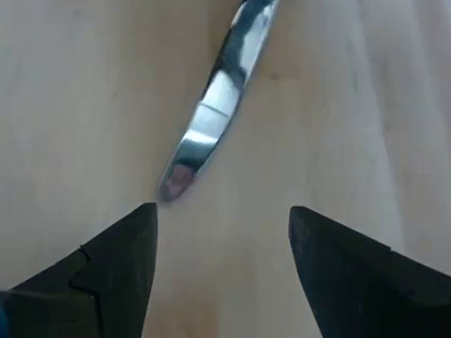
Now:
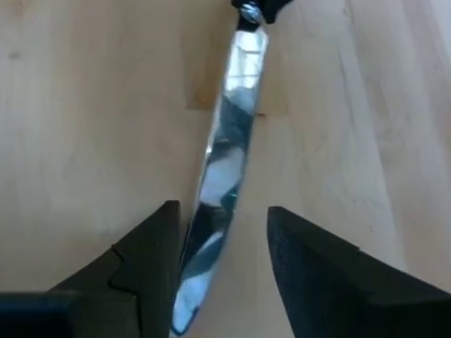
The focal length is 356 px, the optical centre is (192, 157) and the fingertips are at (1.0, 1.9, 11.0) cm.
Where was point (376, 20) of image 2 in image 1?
[385, 10]
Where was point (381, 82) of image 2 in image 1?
[387, 64]
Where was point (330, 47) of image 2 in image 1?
[340, 27]
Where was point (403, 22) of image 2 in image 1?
[412, 14]
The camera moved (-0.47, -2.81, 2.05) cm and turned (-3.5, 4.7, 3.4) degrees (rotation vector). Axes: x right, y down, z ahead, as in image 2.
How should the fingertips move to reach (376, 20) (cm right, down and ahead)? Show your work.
In image 1: (385, 10)
Lens distortion: small
Without the rotation = (385, 10) rotated by (3.5, -4.7, -3.4) degrees = (344, -20)
Shift in y = -20 - 20 = -40 px
Pixels from centre = -20 - 157 = -177 px
Depth = (focal length × move down - pixels from centre × move ahead) / shift = (356 × (-2.81) - (-177) × 2.05) / (-40) = (-1000.36 - (-362.85)) / (-40) = -637.51 / (-40) = 15.9 cm
Right of the camera = (x - centre x) × depth / focal length = (376 - 192) × 15.9 / 356 = 8.2 cm
Down from the camera = (y - centre y) × depth / focal length = (20 - 157) × 15.9 / 356 = -6.1 cm
Offset = (right, down, depth) - fingertips = (8.2, -6.1, 15.9) - (1.0, 1.9, 11.0) = (7.2, -8.0, 4.9) cm
Would the fingertips close on that exact spot? no
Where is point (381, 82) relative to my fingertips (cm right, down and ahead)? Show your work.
In image 1: (387, 64)
Lens distortion: small
Without the rotation = (387, 64) rotated by (3.5, -4.7, -3.4) degrees = (348, 34)
Shift in y = 34 - 82 = -48 px
Pixels from centre = 34 - 157 = -123 px
Depth = (focal length × move down - pixels from centre × move ahead) / shift = (356 × (-2.81) - (-123) × 2.05) / (-48) = (-1000.36 - (-252.15)) / (-48) = -748.21 / (-48) = 15.6 cm
Right of the camera = (x - centre x) × depth / focal length = (381 - 192) × 15.6 / 356 = 8.3 cm
Down from the camera = (y - centre y) × depth / focal length = (82 - 157) × 15.6 / 356 = -3.3 cm
Offset = (right, down, depth) - fingertips = (8.3, -3.3, 15.6) - (1.0, 1.9, 11.0) = (7.3, -5.2, 4.6) cm
Would the fingertips close on that exact spot? no
